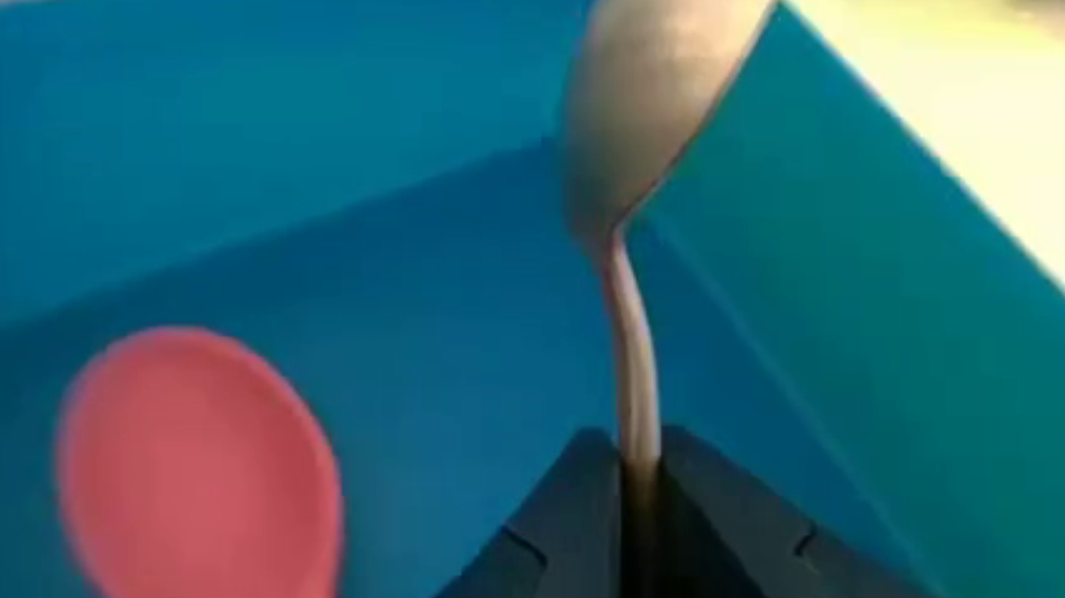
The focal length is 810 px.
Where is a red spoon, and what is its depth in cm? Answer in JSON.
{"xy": [198, 484], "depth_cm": 14.6}
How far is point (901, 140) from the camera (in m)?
0.16
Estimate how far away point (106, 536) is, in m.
0.14
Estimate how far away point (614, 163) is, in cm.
9.4
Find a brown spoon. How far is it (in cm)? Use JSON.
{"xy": [672, 33], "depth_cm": 9.0}
